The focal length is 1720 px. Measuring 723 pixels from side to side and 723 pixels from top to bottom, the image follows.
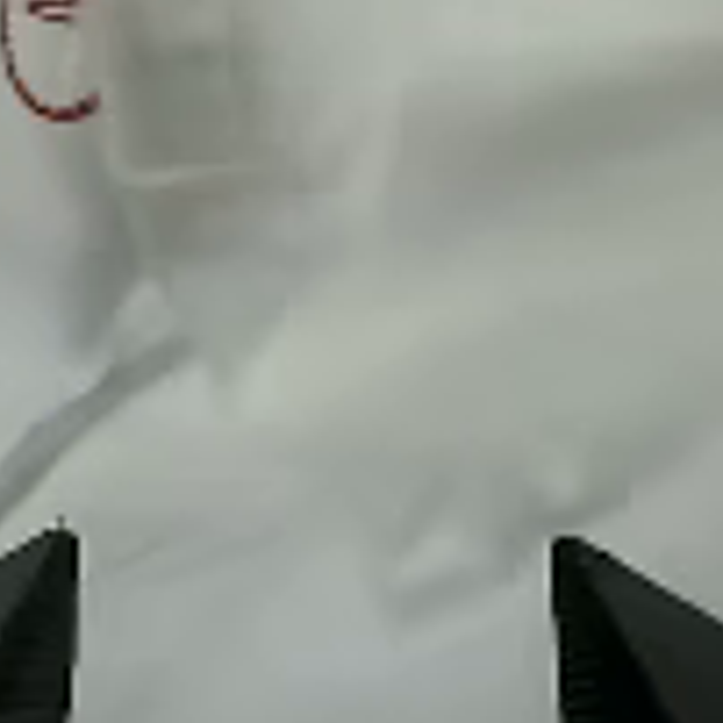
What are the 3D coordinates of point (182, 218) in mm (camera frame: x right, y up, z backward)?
(-21, 17, -198)

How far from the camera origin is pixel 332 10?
0.614 ft

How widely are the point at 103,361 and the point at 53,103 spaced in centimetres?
3.7

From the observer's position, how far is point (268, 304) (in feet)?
0.692

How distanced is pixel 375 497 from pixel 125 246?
6.1 centimetres

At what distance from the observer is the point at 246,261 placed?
205 mm

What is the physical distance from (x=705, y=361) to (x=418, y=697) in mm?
72

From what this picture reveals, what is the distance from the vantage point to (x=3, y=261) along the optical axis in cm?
19.3

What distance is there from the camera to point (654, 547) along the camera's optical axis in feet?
0.883

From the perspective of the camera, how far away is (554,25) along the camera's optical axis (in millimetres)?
199

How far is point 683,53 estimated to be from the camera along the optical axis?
20.9 cm

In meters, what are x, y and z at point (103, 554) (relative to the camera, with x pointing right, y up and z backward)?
(-0.034, -0.026, -0.228)

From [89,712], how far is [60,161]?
94 millimetres

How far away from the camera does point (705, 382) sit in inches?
9.82

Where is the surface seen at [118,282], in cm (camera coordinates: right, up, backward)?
(-2.8, 0.9, -20.1)

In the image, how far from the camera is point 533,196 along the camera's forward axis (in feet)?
0.706

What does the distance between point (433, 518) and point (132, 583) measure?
0.145 feet

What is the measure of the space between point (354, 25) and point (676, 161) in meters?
0.053
